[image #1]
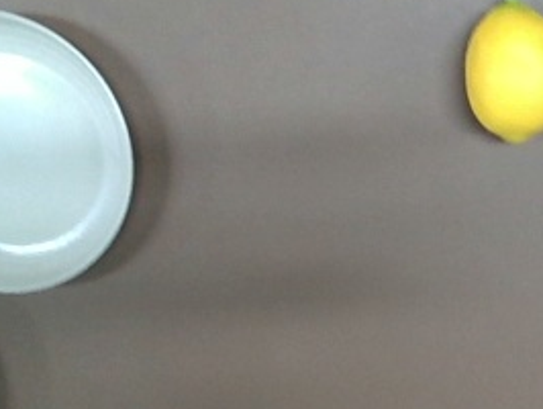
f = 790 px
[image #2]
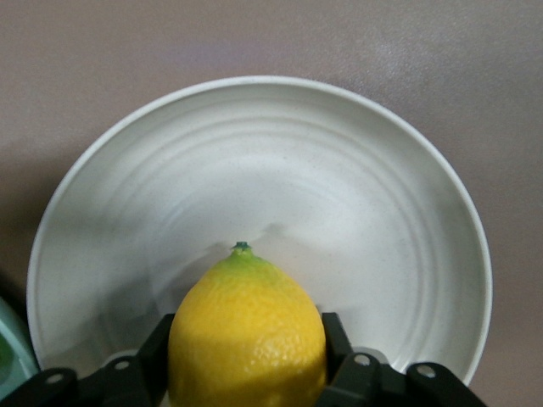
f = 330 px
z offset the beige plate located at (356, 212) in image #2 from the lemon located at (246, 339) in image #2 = 4.5 centimetres
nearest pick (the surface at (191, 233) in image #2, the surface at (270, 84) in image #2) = the surface at (270, 84) in image #2
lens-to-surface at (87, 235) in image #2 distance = 14.2 centimetres
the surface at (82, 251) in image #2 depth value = 14.3 centimetres
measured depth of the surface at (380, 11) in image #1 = 53.9 centimetres
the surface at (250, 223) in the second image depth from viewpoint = 15.3 centimetres
